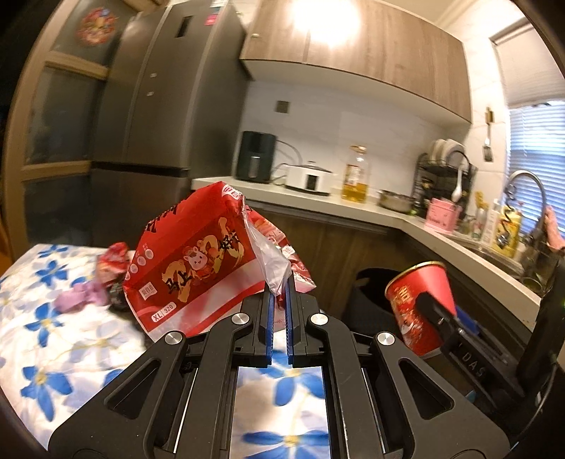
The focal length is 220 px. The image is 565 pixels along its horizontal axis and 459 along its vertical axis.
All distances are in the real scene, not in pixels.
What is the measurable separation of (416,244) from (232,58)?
4.222 feet

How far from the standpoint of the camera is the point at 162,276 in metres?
0.134

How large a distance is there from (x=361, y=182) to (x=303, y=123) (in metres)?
0.562

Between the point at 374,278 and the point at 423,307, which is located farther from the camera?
the point at 374,278

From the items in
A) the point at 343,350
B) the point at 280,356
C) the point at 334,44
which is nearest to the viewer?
the point at 343,350

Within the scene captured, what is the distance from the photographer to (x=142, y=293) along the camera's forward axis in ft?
0.441

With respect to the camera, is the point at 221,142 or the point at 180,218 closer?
the point at 180,218

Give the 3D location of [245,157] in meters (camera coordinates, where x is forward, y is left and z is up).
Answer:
(1.180, 0.195, 0.384)

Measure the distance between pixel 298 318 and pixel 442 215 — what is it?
100.1cm

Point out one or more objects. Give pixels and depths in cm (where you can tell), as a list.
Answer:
- flowered table [71, 339]
- red wrapper [111, 261]: 27.8 cm
- purple crumple [79, 297]
- red printed plastic bag [191, 268]: 13.3 cm
- grey fridge [159, 117]: 75.2 cm

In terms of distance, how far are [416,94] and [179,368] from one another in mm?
1439

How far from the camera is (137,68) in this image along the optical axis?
0.695 metres

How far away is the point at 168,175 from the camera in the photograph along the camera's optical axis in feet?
2.684

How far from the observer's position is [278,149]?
1.391m

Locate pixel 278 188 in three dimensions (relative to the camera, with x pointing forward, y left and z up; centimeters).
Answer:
(108.6, 0.8, 18.4)

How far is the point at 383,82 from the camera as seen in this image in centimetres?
91.7

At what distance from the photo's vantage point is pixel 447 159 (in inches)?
37.23

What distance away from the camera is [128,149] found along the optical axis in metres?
0.799
